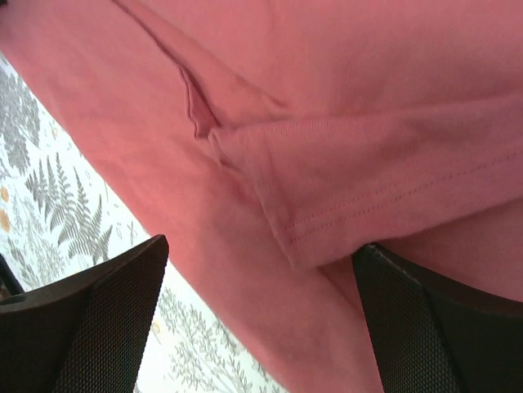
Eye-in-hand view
Measured against the claw, the folded sleeve hem located at 343,205 lies right.
